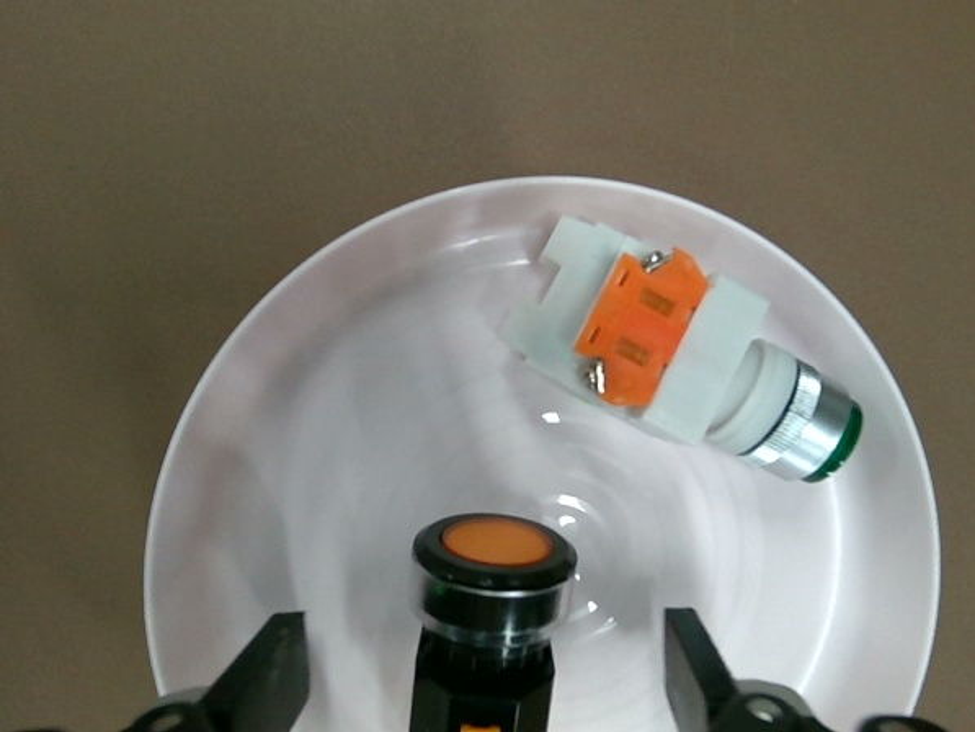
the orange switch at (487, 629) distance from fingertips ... 4.7 cm
